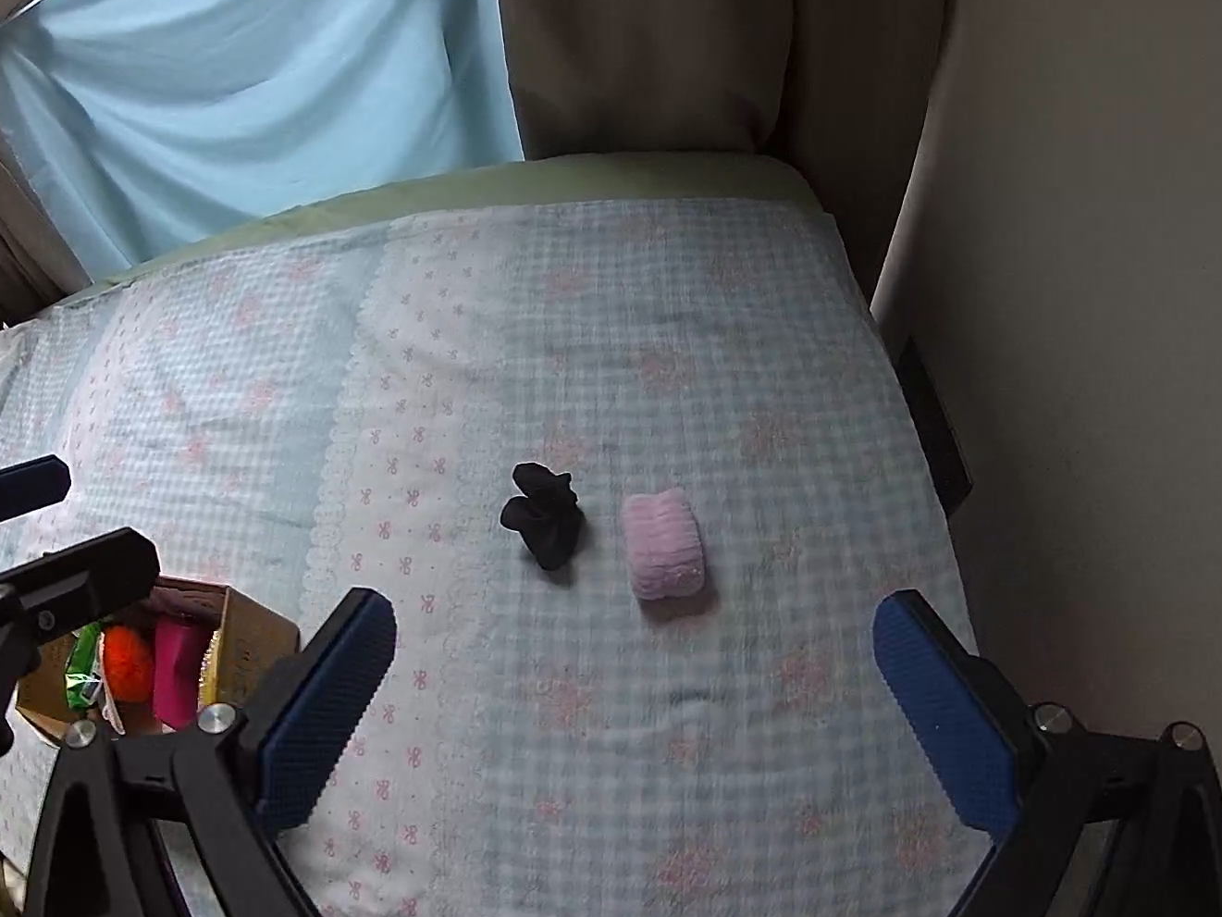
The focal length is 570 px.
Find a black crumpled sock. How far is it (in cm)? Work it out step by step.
Position in the image: (545, 514)
Endpoints: (532, 555), (556, 473)
Apparent size = √((556 - 532)² + (555 - 473)²) = 85 px
Real size ≈ 6.4 cm
Distance = focal length · real size / apparent size = 570 · 6.4 / 85 = 42.9 cm
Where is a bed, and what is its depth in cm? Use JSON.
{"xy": [592, 727], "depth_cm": 35.8}
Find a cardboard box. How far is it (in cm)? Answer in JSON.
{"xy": [250, 639], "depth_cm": 33.2}
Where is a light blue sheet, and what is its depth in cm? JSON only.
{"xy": [259, 70], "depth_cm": 69.5}
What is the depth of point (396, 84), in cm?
79.3
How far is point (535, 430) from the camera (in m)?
0.49
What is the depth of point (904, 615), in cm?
10.1
